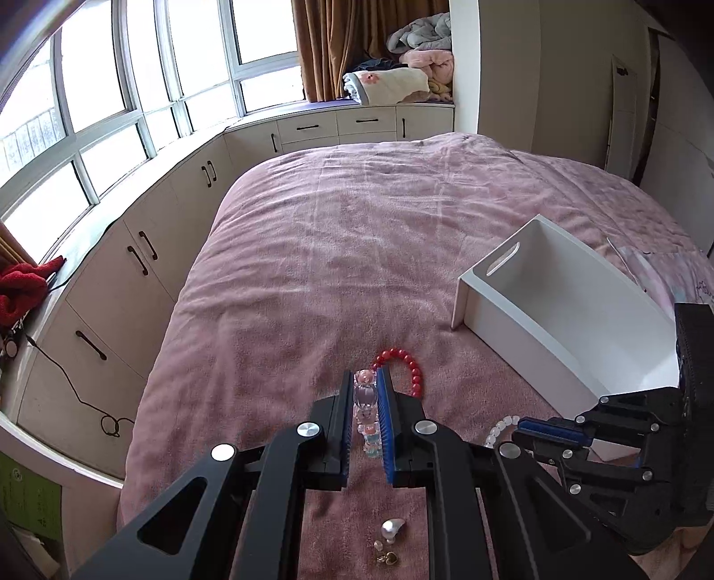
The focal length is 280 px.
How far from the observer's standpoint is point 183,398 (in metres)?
0.279

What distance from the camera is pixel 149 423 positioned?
25.8 centimetres

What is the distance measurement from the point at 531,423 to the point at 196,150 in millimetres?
1539

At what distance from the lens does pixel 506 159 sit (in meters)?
0.552

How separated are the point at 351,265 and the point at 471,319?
0.619ft

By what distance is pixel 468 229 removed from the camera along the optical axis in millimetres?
444

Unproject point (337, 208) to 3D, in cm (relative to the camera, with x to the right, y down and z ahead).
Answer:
(-4.4, -19.3, 50.7)

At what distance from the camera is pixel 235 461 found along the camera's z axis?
0.064m

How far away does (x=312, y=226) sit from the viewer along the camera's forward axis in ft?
1.561

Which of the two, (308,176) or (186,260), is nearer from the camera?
(308,176)

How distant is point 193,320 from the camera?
1.210 feet

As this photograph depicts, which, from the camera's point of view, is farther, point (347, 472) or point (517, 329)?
point (517, 329)

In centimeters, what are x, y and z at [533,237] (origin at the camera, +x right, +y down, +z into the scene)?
(24.3, -9.9, 32.1)

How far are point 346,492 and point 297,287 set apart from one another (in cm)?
27.6

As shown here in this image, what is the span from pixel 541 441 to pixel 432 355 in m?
0.178

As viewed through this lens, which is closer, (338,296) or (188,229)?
(338,296)

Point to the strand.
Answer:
(367, 411)

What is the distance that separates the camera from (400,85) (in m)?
1.169
